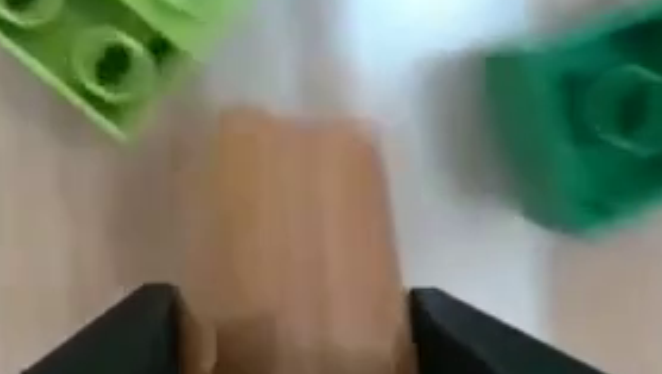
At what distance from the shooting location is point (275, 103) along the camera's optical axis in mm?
132

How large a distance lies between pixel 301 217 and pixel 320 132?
1.5 cm

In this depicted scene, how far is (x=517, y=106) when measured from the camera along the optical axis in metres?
0.13

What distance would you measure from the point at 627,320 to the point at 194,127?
0.09 m

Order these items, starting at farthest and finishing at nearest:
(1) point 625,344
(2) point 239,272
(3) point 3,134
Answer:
(1) point 625,344 > (3) point 3,134 > (2) point 239,272

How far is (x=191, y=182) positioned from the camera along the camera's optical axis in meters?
0.13

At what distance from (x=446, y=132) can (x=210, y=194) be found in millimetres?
52

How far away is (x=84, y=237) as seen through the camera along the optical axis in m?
0.13

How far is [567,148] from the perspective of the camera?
0.13 m

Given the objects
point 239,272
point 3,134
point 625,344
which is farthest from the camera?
point 625,344

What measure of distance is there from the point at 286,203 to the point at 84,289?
0.05 m

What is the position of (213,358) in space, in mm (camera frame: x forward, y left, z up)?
(93, 15, -21)

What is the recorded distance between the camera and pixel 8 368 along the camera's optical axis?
126 millimetres

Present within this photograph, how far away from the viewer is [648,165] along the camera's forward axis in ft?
0.44

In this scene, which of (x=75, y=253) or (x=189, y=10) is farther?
(x=75, y=253)

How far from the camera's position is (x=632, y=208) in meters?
0.13

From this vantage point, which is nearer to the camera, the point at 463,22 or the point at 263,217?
the point at 263,217

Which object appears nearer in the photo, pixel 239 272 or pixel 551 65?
pixel 239 272

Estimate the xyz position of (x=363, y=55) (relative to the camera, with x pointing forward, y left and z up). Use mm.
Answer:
(135, -5, 23)

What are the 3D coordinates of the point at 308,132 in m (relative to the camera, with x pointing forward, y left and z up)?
(0.110, 0.004, 0.008)

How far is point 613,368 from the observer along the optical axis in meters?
0.16
